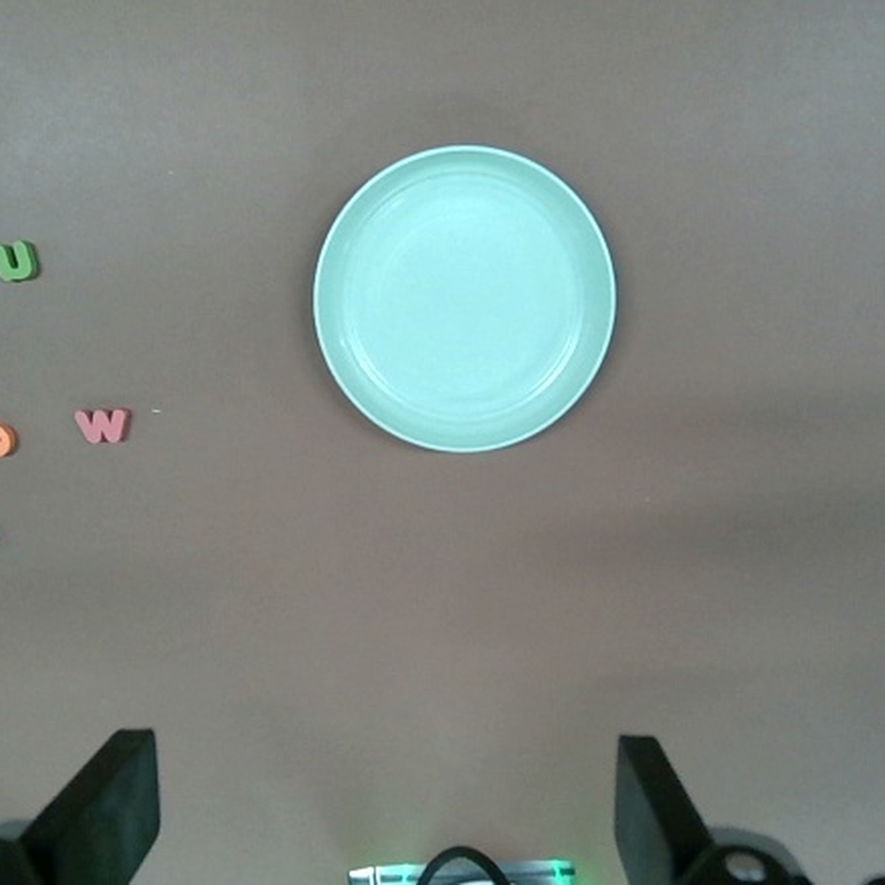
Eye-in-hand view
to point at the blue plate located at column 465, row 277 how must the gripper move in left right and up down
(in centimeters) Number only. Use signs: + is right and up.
[+2.8, +14.5]
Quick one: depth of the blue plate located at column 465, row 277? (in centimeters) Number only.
53.1
